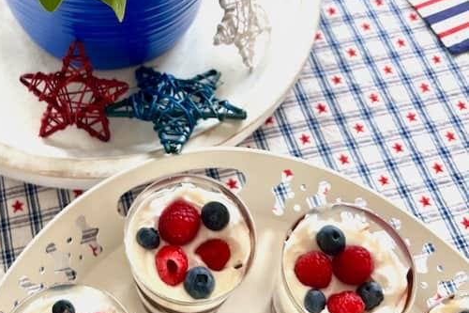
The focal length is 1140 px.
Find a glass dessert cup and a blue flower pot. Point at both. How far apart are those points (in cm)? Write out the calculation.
Glass dessert cup: pixel (384, 273), depth ~ 60.2 cm
Blue flower pot: pixel (101, 25), depth ~ 64.1 cm
Offset across the image ~ 20.1 cm
Depth offset = 64.1 - 60.2 = 3.9 cm
Distance = sqrt(offset across the image**2 + depth offset**2) = sqrt(20.1**2 + 3.9**2) = 20.5 cm
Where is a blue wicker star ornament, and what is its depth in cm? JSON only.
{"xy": [174, 104], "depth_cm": 65.9}
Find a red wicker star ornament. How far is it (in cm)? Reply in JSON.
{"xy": [75, 95], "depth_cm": 67.4}
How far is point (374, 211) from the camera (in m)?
0.620
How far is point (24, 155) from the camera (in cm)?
65.3
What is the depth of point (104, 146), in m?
0.664
